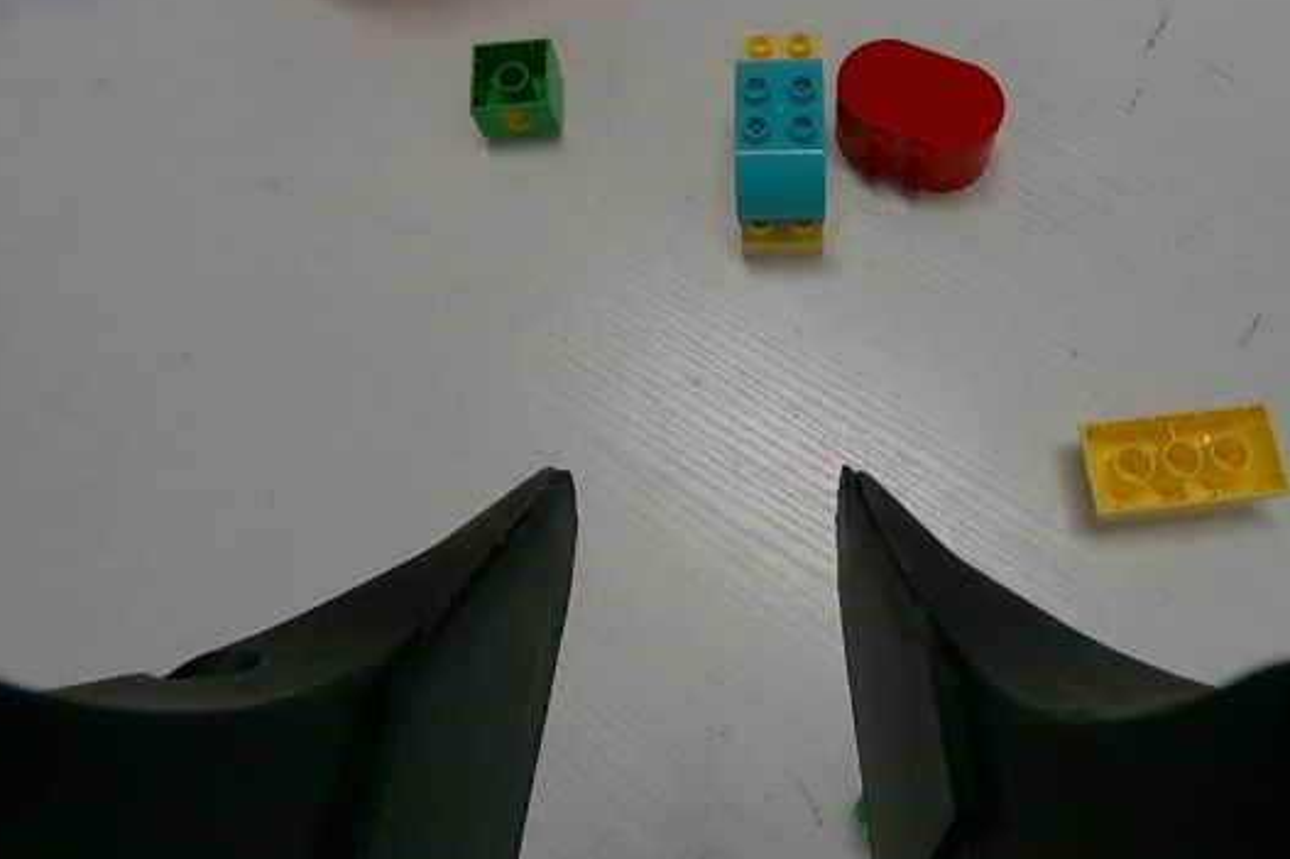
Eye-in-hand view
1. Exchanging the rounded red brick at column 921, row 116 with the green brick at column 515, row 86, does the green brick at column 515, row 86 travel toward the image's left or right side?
Right
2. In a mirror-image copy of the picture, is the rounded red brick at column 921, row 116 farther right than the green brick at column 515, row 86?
No
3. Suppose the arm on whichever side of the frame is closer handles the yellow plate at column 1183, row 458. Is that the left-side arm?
No
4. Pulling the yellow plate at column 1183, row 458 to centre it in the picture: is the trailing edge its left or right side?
Right
